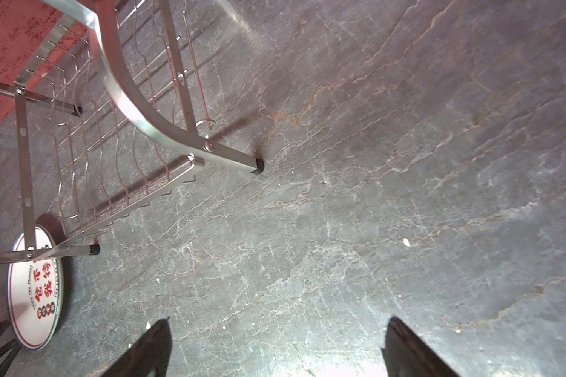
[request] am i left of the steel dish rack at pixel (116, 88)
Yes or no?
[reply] No.
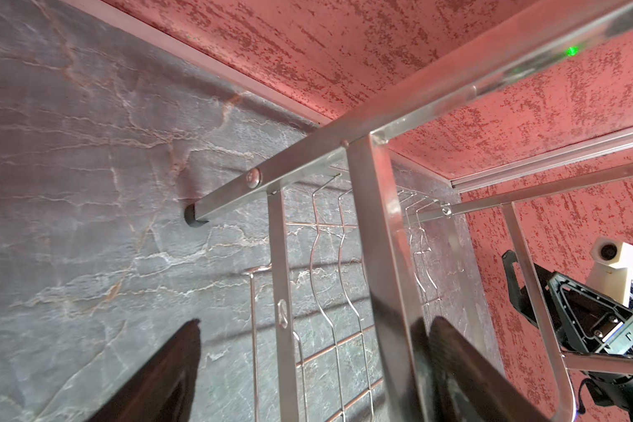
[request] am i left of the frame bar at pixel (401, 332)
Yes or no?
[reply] Yes.
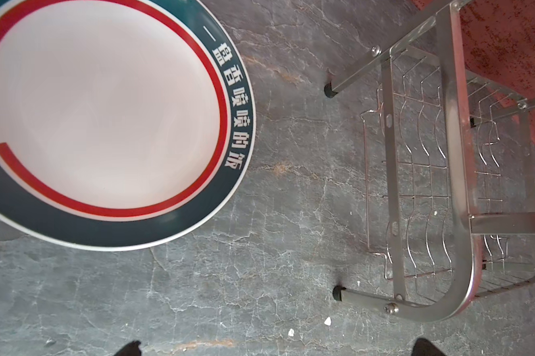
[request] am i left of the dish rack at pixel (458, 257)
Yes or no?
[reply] Yes.
